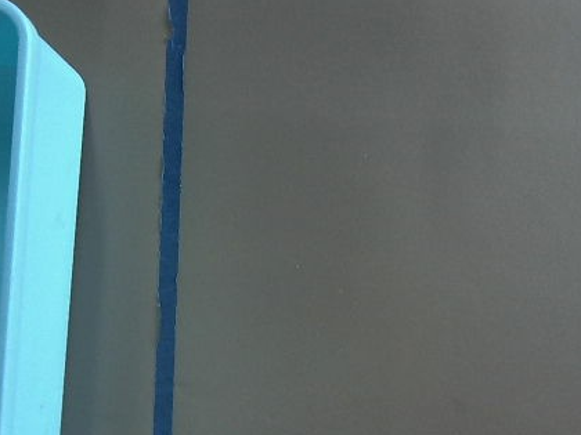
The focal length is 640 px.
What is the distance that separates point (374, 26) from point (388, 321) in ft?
0.522

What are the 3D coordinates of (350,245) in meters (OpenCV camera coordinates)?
(0.033, 0.015, 0.346)

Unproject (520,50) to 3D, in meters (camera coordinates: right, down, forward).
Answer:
(0.125, -0.091, 0.343)

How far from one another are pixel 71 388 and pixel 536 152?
281mm

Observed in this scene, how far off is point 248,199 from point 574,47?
196 mm

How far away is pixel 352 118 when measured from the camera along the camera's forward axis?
0.342 metres

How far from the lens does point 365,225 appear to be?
1.134ft

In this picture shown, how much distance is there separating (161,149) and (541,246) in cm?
21.3

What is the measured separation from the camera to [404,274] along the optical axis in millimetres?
348

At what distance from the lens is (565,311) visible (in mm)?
351

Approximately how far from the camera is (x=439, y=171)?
34.5cm

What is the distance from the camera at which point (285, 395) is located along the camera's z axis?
1.145ft

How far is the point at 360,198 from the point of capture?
1.131ft

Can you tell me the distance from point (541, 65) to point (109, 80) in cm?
23.1

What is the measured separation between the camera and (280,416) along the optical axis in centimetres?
34.9

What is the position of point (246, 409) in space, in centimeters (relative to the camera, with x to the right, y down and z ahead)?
(-2.4, 10.5, 34.9)

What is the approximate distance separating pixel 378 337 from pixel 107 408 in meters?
0.151

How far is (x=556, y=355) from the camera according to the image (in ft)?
1.156
